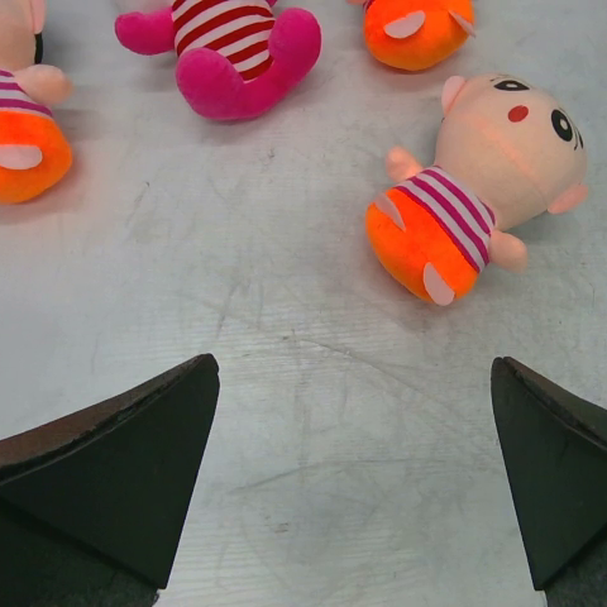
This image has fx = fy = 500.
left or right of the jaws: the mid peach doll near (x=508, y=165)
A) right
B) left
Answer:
A
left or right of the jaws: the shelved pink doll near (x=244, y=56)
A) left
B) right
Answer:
A
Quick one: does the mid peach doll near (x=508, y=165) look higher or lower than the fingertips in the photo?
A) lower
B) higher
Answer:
B
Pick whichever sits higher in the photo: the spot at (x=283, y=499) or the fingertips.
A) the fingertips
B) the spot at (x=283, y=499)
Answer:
A
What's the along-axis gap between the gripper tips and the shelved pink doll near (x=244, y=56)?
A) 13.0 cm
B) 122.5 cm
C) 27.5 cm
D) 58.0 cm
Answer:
C
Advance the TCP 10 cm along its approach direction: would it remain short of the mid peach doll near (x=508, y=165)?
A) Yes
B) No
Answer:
A
